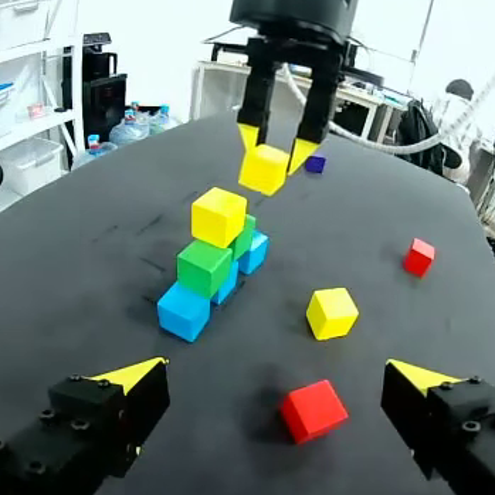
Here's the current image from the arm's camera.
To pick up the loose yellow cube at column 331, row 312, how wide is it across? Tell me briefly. I'd say 0.043 metres.
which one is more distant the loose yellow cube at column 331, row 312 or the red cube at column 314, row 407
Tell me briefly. It would be the loose yellow cube.
